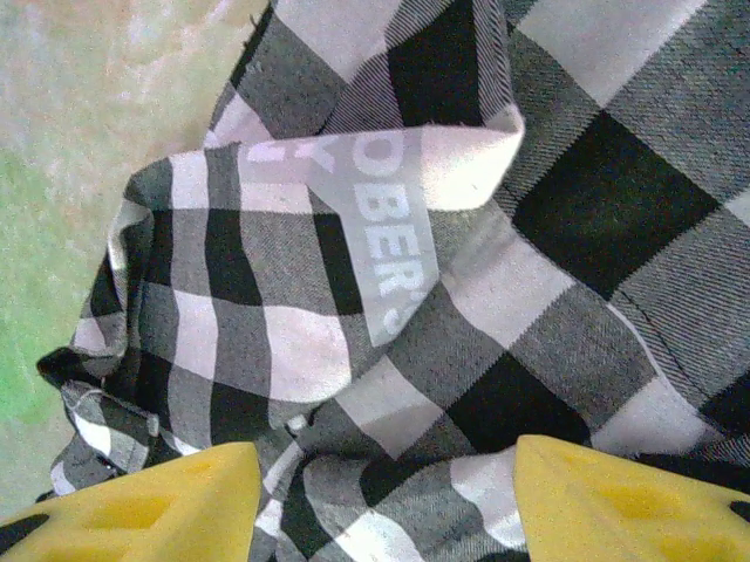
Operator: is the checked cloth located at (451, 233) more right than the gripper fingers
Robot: Yes.
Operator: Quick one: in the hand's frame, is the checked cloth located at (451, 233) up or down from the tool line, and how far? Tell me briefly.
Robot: Shift 1.1 inches up.
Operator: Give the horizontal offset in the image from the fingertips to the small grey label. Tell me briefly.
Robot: Maybe 0.2 inches to the left.
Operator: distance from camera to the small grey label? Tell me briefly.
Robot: It's roughly 5.1 inches from the lens.
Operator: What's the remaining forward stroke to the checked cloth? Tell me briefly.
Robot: Still 2.3 inches.
